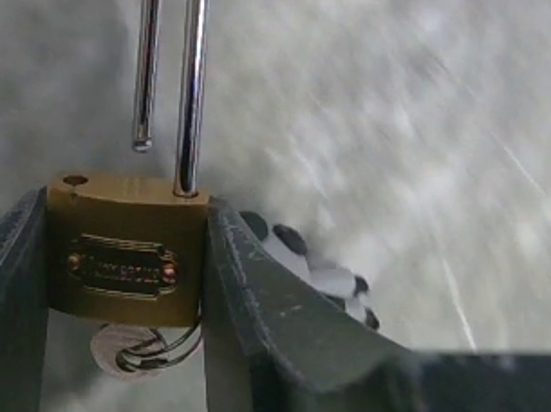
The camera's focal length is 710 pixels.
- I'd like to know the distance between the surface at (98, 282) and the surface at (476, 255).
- 135 mm
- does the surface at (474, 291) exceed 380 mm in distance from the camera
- no
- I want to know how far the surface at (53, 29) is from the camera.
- 146 mm
